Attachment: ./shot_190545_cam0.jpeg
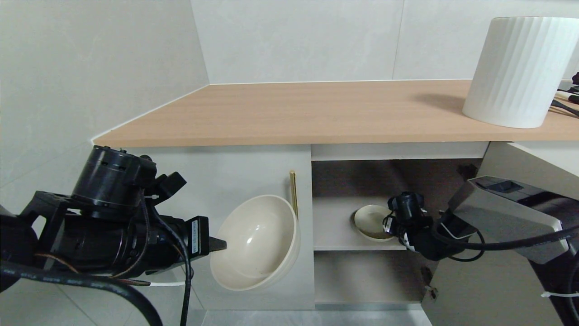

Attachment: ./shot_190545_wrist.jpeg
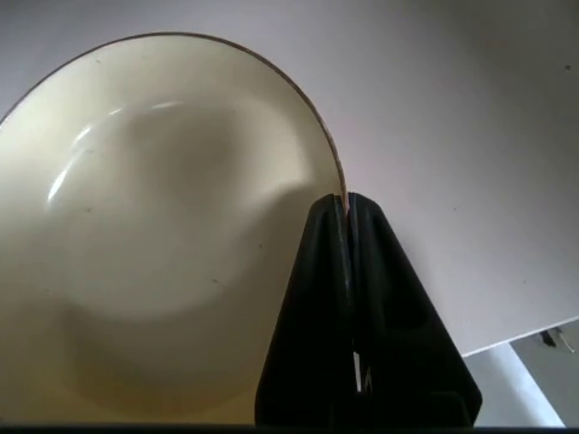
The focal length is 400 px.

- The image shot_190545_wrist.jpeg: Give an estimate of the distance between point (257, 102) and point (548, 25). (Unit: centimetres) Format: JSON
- {"answer_cm": 12.5}
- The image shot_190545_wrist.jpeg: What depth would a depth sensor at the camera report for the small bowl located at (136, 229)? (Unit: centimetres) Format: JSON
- {"answer_cm": 16.1}
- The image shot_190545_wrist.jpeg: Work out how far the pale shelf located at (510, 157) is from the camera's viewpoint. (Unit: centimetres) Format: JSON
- {"answer_cm": 14.6}
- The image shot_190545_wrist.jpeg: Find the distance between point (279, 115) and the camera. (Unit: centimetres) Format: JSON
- {"answer_cm": 14.6}
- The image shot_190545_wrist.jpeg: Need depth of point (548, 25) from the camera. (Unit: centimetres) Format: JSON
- {"answer_cm": 15.6}
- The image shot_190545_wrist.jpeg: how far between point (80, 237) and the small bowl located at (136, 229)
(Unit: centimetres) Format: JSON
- {"answer_cm": 2.2}
